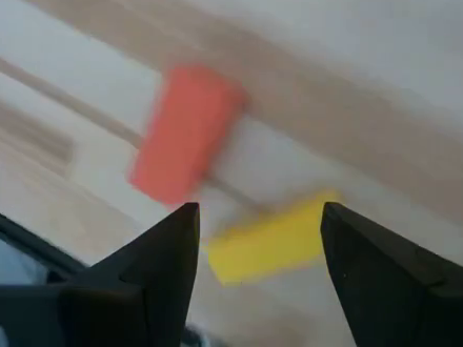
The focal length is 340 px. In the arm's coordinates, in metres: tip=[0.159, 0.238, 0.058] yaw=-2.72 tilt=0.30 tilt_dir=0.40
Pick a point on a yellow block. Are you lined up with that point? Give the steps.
Yellow block: at (273, 245)
Going straight down, the gripper lands at: (291, 153)
Offset right in the picture ≈ -0.005 m
Offset up in the picture ≈ -0.048 m
Picture right, in the arm's axes = (cos(yaw), sin(yaw)) = (cos(-2.72), sin(-2.72)) = (-0.912, -0.409)
Picture up, in the arm's axes = (-sin(yaw), cos(yaw)) = (0.409, -0.912)
Move = offset right × picture right + offset up × picture up = -0.005 × (-0.912, -0.409) + (-0.048) × (0.409, -0.912) = (-0.015, 0.046) m
Goal = tip + move = (0.159, 0.238) + (-0.015, 0.046) = (0.144, 0.284) m
Distance to move = √((-0.015)² + 0.046²) = 0.048 m
Lined up (within 0.02 m)? 0.048 ≥ 0.02, so no
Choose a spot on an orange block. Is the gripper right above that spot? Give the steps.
Orange block: at (198, 106)
Going straight down, the gripper lands at: (291, 153)
Offset right in the picture ≈ -0.036 m
Offset up in the picture ≈ 0.028 m
Picture right, in the arm's axes = (cos(yaw), sin(yaw)) = (cos(-2.72), sin(-2.72)) = (-0.912, -0.409)
Picture up, in the arm's axes = (-sin(yaw), cos(yaw)) = (0.409, -0.912)
Move = offset right × picture right + offset up × picture up = -0.036 × (-0.912, -0.409) + 0.028 × (0.409, -0.912) = (0.044, -0.011) m
Goal = tip + move = (0.159, 0.238) + (0.044, -0.011) = (0.203, 0.227) m
Distance to move = √(0.044² + (-0.011)²) = 0.045 m
Lined up (within 0.02 m)? 0.045 ≥ 0.02, so no
